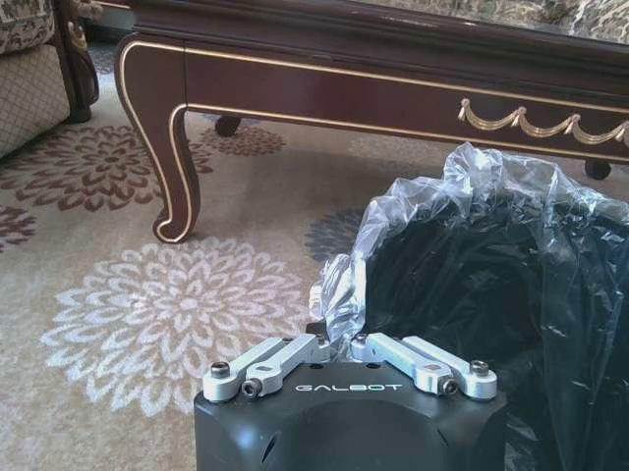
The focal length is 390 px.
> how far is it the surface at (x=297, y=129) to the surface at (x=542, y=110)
Estimated: 1.037 meters.
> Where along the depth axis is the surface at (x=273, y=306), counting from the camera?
Around 0.748 meters.
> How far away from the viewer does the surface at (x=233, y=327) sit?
Roughly 0.691 meters.
